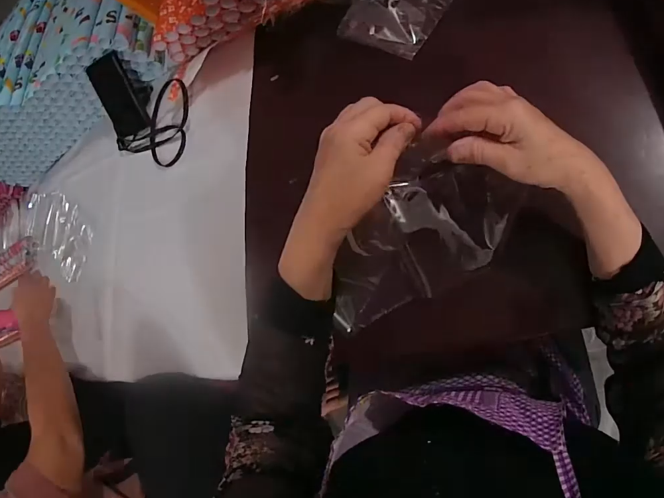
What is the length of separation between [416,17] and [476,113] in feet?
0.87

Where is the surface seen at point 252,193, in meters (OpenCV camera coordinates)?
(-0.108, -0.076, 0.545)

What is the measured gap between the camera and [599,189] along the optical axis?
0.859 feet

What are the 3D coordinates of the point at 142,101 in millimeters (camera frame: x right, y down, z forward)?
(-355, -276, 662)

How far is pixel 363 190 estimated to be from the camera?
30.2 cm

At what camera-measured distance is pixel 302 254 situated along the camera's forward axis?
0.31m

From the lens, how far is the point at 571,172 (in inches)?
10.34

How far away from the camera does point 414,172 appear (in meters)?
0.41

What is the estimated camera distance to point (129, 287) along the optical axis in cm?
63.0

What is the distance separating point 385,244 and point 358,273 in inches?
1.71

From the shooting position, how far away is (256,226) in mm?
534

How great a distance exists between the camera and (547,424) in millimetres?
268

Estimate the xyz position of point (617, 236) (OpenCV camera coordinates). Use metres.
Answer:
(0.224, -0.015, 0.266)

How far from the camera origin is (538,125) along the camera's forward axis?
0.845ft
